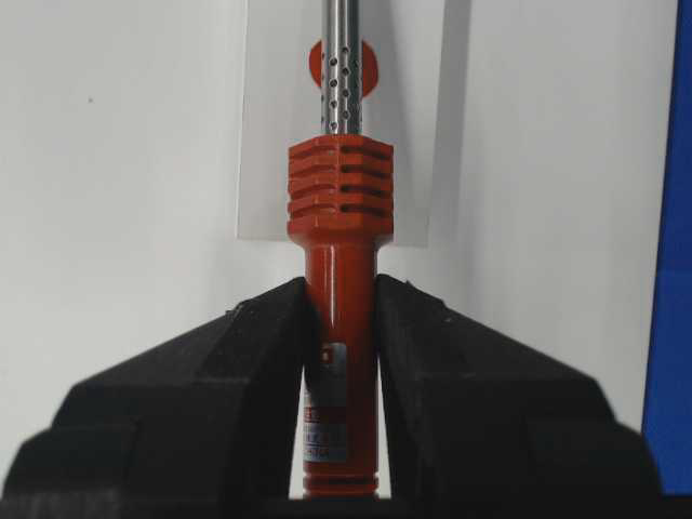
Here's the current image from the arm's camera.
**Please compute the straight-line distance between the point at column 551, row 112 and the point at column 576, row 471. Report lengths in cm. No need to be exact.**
18 centimetres

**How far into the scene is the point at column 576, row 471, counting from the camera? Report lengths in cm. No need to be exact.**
7 centimetres

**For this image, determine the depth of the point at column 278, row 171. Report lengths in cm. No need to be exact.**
20 centimetres

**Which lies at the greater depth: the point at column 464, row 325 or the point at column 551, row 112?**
the point at column 551, row 112

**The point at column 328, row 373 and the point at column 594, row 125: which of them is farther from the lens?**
the point at column 594, row 125

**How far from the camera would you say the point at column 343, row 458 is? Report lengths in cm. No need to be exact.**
14 centimetres

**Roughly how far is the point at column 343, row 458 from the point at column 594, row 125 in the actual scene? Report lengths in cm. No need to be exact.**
15 centimetres

